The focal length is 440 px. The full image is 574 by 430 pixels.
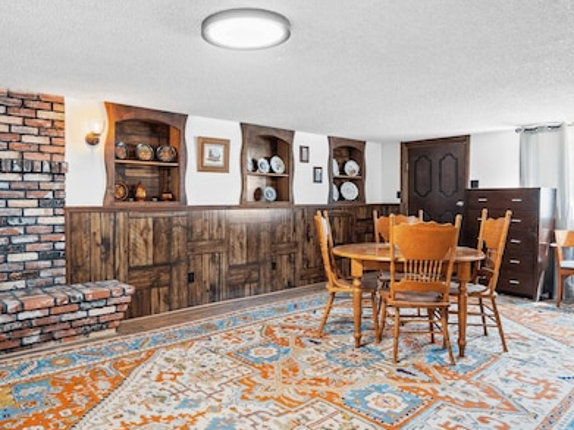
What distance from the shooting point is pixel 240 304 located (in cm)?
501

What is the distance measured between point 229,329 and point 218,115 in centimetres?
230

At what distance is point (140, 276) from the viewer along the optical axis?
4.37 m

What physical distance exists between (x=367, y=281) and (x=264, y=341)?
39.9 inches

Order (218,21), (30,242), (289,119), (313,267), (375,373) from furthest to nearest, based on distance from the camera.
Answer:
(313,267), (289,119), (30,242), (375,373), (218,21)

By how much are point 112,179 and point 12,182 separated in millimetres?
872

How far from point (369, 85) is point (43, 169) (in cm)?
287

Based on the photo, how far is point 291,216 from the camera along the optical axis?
5.89m

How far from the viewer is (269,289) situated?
221 inches

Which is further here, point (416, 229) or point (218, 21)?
point (416, 229)

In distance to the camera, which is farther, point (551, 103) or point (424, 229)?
point (551, 103)

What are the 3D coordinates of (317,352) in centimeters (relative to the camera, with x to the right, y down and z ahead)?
(22, 103, 335)

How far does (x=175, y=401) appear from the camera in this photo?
8.22 ft

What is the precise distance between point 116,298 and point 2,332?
2.89 ft

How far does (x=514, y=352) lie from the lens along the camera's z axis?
347 centimetres

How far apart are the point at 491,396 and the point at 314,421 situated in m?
1.11

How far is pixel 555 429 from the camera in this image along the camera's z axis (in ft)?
7.72

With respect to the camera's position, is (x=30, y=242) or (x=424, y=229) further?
(x=30, y=242)

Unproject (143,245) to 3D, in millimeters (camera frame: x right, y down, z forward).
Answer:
(-1476, 312, 4391)

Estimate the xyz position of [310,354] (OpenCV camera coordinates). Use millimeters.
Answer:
(162, 1034, 3319)

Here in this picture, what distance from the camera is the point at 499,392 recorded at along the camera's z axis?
109 inches

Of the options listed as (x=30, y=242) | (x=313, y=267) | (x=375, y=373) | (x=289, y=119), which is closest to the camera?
(x=375, y=373)

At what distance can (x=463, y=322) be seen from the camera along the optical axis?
3359mm
